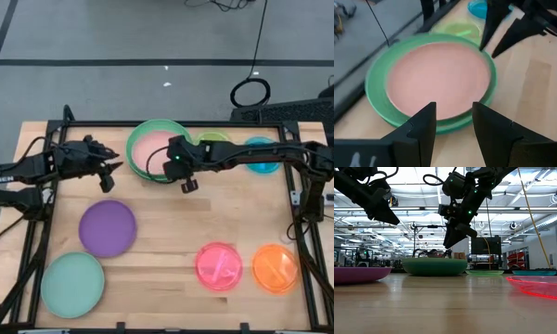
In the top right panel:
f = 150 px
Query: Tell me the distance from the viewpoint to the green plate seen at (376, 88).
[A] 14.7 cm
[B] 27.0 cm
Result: B
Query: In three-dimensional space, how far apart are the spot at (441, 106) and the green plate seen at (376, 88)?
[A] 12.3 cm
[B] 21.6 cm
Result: A
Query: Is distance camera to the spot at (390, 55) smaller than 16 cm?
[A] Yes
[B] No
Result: B
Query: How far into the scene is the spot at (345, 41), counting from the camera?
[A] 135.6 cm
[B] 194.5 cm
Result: B
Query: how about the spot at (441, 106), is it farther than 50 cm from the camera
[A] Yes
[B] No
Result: B
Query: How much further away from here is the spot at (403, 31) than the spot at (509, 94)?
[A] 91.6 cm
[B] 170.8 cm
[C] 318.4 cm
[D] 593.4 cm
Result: B
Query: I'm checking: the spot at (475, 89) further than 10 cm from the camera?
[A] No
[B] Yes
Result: B
